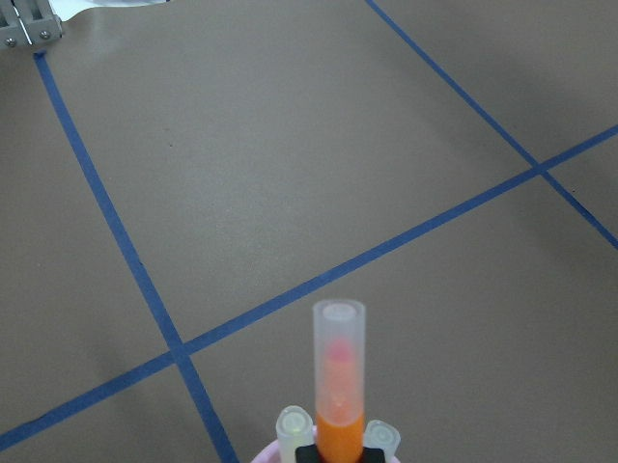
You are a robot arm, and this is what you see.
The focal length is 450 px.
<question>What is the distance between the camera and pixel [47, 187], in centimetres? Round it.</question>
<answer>roughly 38 centimetres</answer>
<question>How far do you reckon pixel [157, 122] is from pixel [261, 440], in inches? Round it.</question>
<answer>roughly 12 inches</answer>
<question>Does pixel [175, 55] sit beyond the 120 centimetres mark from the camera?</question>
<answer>no</answer>
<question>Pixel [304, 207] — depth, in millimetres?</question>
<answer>roughly 404 millimetres</answer>
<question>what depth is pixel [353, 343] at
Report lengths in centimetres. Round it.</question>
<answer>roughly 16 centimetres</answer>
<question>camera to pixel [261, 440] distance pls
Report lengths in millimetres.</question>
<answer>roughly 299 millimetres</answer>
